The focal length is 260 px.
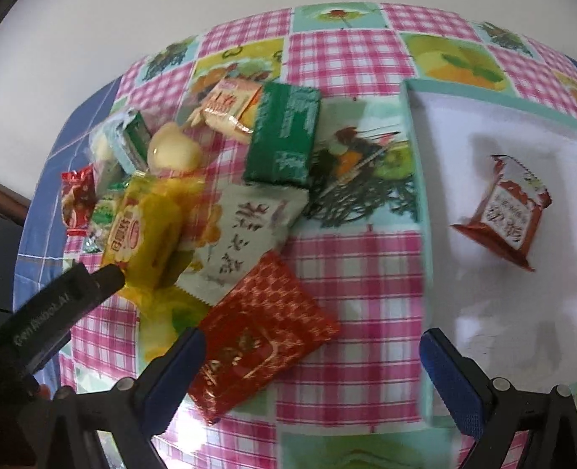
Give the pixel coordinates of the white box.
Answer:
(424, 193)

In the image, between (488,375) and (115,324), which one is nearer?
(488,375)

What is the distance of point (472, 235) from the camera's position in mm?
121

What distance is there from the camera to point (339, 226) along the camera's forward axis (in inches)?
6.57

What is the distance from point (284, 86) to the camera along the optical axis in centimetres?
15.6

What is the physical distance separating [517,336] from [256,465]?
0.653 feet

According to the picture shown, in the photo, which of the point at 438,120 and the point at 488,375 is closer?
the point at 488,375

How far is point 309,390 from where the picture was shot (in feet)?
0.45

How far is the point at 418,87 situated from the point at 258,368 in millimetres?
229

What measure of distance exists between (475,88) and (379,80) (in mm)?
88

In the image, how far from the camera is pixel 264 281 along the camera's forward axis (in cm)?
14.4

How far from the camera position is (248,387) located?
13.4 centimetres

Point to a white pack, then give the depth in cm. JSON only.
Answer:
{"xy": [247, 235], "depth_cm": 15.9}

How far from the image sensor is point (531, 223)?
10.7 cm

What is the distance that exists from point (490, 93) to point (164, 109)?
33.5cm

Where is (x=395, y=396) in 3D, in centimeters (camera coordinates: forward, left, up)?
(12.3, -6.3, -9.7)

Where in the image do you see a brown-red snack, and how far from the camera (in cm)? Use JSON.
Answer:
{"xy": [508, 214], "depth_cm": 11.4}

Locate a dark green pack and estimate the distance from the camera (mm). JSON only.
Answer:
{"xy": [285, 134], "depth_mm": 158}

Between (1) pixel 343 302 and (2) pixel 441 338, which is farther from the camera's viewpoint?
(1) pixel 343 302

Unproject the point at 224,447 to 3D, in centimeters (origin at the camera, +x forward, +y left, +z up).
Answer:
(13.4, 5.0, -14.9)

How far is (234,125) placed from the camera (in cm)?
18.8

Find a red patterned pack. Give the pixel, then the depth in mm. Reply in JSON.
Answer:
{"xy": [260, 336], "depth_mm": 138}
